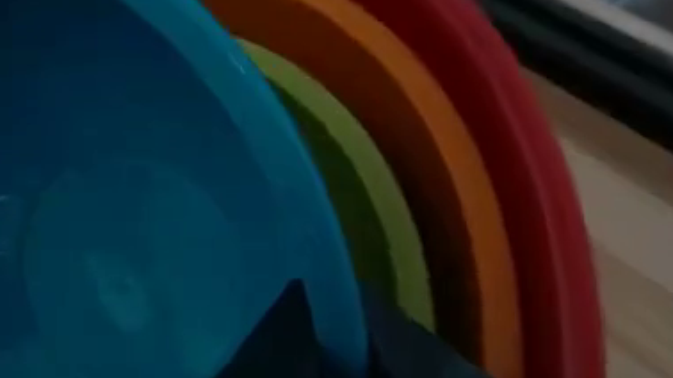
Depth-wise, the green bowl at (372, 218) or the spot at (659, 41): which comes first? green bowl at (372, 218)
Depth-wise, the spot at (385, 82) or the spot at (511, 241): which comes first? spot at (511, 241)
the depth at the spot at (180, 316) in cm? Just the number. 13.9
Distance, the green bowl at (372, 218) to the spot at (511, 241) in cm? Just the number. 3.0
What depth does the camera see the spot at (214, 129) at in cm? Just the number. 11.9
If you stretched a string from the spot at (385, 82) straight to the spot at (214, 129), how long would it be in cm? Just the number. 4.3
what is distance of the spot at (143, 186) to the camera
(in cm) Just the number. 13.6
